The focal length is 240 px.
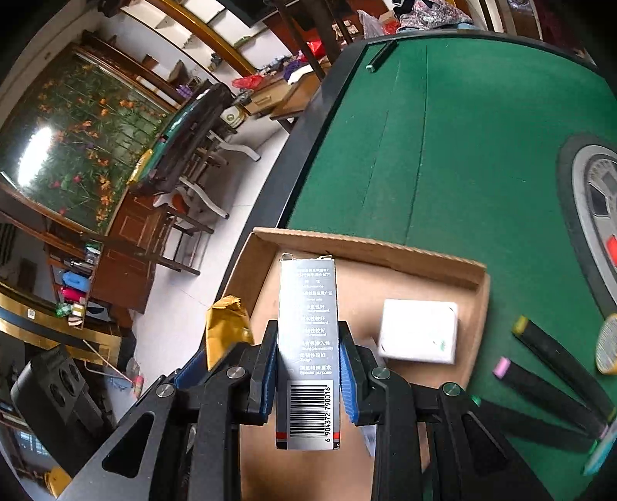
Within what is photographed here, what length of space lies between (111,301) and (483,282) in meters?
2.868

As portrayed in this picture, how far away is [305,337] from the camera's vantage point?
0.333ft

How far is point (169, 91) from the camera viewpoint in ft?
6.689

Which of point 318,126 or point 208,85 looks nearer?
point 318,126

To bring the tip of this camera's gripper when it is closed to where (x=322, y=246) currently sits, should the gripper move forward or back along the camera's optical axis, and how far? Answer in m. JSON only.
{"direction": "forward", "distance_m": 0.063}

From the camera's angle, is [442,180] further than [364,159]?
No

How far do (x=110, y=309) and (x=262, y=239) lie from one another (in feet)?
10.383

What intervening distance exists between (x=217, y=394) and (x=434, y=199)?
0.199 meters

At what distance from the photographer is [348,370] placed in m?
0.083

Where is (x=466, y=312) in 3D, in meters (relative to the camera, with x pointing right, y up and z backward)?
(0.109, -0.031, -0.131)

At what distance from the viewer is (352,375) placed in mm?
78

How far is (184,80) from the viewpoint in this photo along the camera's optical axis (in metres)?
2.073

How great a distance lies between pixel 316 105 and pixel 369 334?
1.106 ft

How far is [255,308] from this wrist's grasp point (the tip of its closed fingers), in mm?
121

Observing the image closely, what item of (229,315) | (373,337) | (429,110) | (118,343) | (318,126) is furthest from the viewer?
(118,343)

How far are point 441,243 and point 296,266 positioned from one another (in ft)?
0.381

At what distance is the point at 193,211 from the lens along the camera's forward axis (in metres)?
2.108

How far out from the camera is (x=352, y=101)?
0.277 metres

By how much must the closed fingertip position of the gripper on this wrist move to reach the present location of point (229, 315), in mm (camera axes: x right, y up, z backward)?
(-47, 6, -10)

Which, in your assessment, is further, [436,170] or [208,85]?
[208,85]

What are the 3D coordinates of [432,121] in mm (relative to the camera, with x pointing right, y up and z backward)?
(139, 157, -194)

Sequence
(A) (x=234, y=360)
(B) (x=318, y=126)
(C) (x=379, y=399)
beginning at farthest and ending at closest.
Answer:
(B) (x=318, y=126) → (A) (x=234, y=360) → (C) (x=379, y=399)

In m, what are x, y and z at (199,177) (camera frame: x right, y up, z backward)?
(-1.165, 0.985, -2.323)

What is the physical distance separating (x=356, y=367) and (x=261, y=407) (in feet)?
0.122

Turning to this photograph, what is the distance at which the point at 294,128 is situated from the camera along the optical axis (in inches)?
12.44

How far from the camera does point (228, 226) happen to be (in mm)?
1722

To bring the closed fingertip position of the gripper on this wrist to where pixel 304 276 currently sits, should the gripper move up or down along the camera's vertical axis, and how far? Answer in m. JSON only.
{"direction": "up", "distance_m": 0.031}
